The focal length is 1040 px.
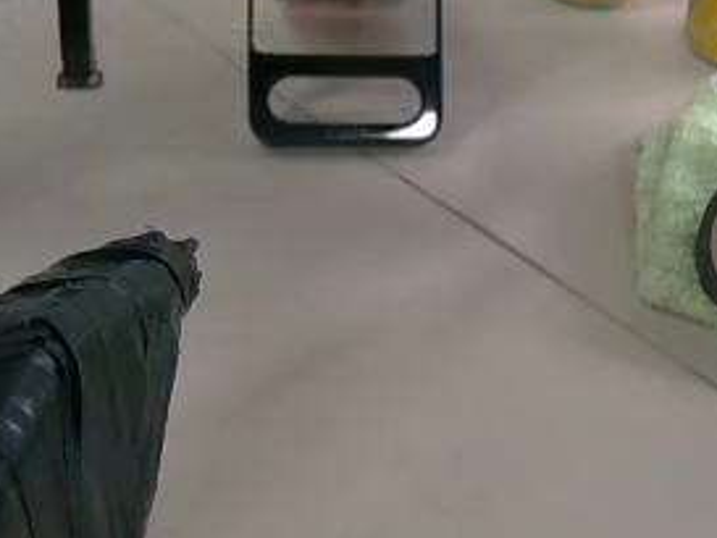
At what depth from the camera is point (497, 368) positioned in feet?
1.063

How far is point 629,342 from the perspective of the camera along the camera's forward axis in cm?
33.5

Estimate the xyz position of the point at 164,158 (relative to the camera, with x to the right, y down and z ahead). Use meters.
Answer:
(-0.075, -0.044, 0.411)

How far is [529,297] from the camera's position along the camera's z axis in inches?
13.80

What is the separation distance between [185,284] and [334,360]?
0.222 meters

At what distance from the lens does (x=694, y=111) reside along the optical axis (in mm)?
382

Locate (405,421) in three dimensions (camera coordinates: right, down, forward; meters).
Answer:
(0.014, 0.044, 0.305)

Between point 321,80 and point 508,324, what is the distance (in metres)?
0.147

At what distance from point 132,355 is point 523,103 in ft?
1.260

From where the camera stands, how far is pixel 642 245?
35.6 centimetres

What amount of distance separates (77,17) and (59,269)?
0.855 ft

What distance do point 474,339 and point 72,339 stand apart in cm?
26.4

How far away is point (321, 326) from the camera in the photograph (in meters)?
0.337

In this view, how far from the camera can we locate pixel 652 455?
0.298 meters

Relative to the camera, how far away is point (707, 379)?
32.3 centimetres

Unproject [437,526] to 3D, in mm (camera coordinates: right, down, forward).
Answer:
(21, 67, 276)

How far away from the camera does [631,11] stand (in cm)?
53.2
